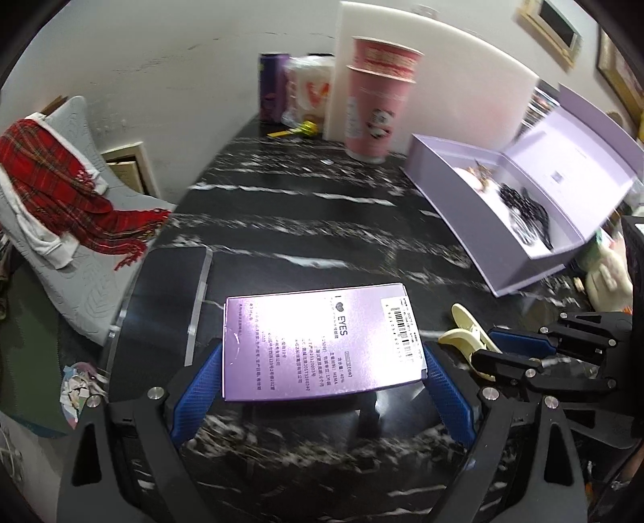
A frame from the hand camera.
**depth from camera for the white bag located at column 310, row 90
Tell me briefly.**
Close to 31.7cm.

**depth from camera for the flat purple box located at column 322, row 342
Tell me briefly.**
Close to 10.4cm.

**depth from camera for the clip located at column 469, row 334
Tell me briefly.**
Close to 14.9cm.

**depth from camera for the open lilac gift box located at column 502, row 208
Tell me briefly.**
Close to 30.0cm.

**depth from camera for the purple can located at column 272, row 86
Tell me briefly.**
Close to 33.1cm.

